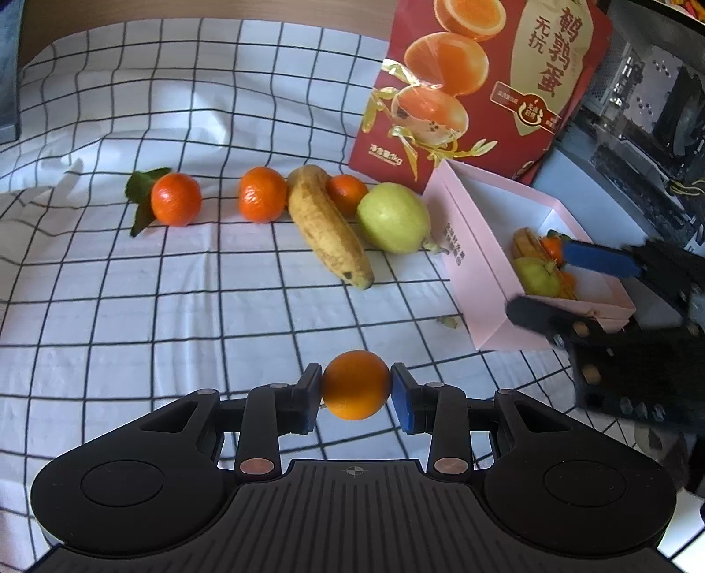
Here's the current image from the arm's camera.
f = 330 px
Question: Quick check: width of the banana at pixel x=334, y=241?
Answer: approx. 3.4 centimeters

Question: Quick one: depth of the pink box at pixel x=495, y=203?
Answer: approx. 36.9 centimeters

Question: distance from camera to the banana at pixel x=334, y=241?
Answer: approx. 24.3 centimeters

